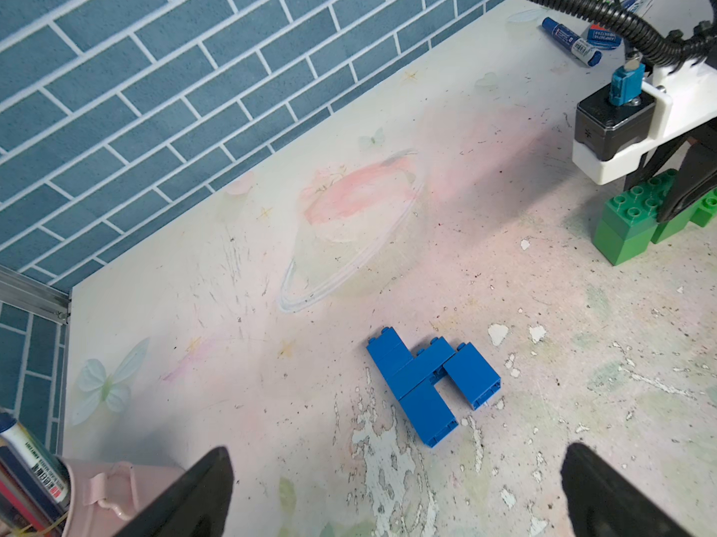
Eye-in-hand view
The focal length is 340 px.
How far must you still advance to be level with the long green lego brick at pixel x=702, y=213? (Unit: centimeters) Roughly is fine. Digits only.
23

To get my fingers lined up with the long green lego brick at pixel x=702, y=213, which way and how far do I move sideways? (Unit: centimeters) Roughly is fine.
right: 28

